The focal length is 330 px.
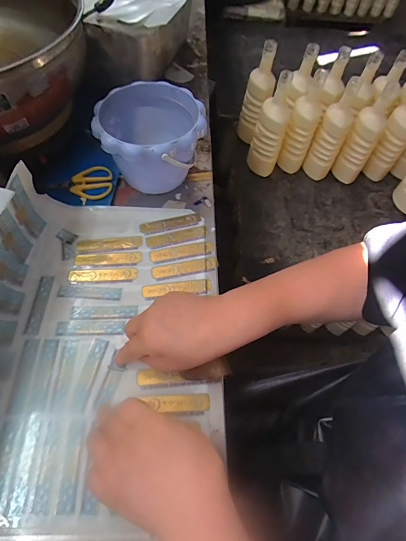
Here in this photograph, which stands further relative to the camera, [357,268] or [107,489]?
[357,268]

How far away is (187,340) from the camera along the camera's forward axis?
1.073 ft

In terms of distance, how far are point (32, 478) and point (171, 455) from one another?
0.569ft

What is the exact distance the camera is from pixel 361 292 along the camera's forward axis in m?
0.356

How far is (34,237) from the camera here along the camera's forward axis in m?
0.458

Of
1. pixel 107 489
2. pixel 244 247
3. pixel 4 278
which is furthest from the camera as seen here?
pixel 244 247

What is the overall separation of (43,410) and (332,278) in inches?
14.07

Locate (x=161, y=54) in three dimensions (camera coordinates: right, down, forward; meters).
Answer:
(-0.082, -0.425, 0.642)

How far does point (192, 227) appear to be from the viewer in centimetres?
50.2

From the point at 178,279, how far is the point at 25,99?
0.288 m

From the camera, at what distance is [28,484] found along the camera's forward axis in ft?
1.092

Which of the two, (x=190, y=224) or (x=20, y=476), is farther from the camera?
(x=190, y=224)

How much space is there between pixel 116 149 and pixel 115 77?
0.264 m

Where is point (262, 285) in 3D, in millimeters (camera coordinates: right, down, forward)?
(66, 17, 360)

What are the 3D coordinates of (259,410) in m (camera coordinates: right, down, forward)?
(0.081, 0.200, 0.469)

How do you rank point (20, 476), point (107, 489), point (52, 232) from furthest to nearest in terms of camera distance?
point (52, 232) > point (20, 476) > point (107, 489)

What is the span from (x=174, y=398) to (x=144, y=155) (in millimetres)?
306

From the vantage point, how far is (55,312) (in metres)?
0.425

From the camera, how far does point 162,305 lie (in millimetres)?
347

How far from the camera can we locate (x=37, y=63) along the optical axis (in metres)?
0.376

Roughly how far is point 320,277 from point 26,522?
389 millimetres

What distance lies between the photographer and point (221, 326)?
0.328 meters

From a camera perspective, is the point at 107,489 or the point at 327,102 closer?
the point at 107,489
